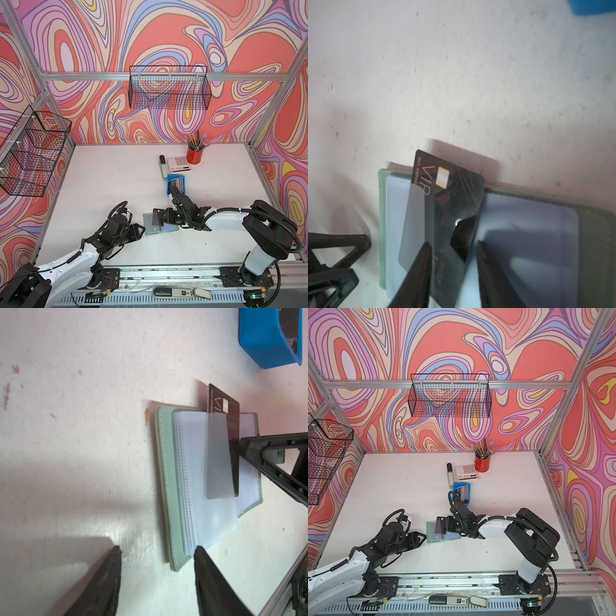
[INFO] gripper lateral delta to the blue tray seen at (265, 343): 117 millimeters right.
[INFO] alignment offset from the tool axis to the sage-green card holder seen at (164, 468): 5 millimeters right; 35 millimeters up.
